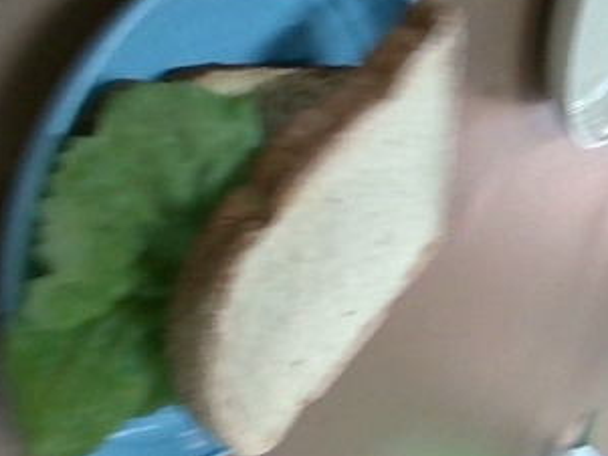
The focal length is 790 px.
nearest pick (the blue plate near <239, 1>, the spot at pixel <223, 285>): The spot at pixel <223, 285>.
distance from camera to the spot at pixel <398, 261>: 27 cm.
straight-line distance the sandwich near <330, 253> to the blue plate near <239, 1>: 9 cm.
